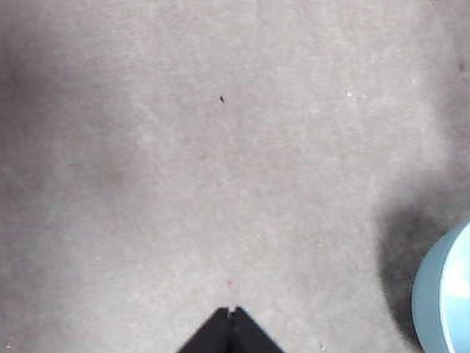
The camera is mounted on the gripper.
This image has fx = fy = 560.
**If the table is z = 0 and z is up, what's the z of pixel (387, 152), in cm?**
roughly 0.0 cm

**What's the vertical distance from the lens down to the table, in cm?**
roughly 30.2 cm

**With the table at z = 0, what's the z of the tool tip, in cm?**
roughly 18.3 cm

